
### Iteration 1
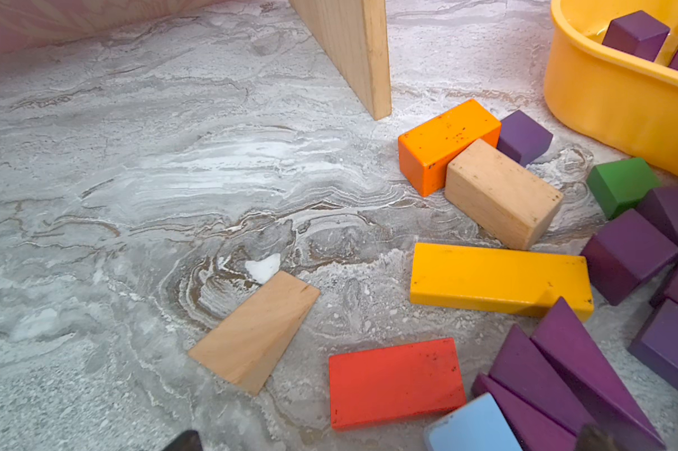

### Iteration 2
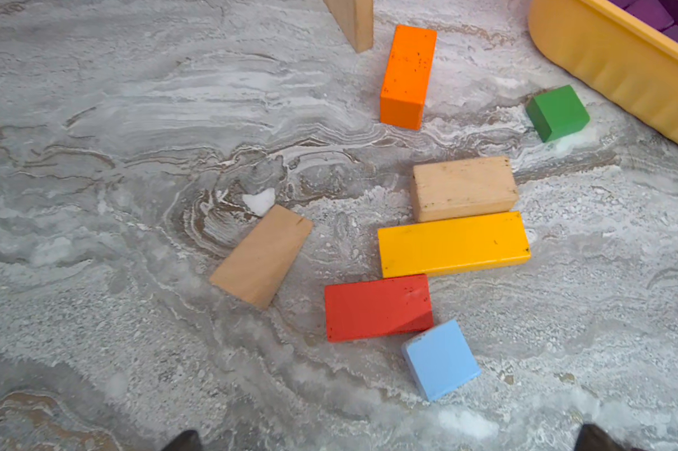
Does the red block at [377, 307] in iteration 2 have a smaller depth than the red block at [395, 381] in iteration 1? no
